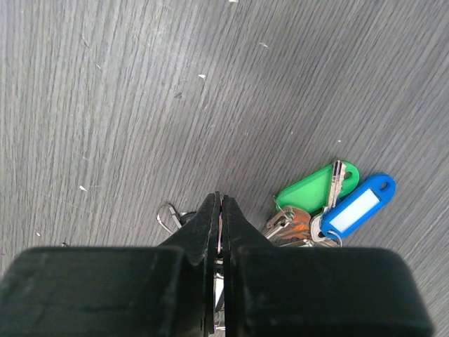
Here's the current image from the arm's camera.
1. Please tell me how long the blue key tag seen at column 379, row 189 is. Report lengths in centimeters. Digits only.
4.8
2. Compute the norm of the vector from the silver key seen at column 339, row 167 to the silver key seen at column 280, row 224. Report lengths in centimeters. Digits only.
4.7
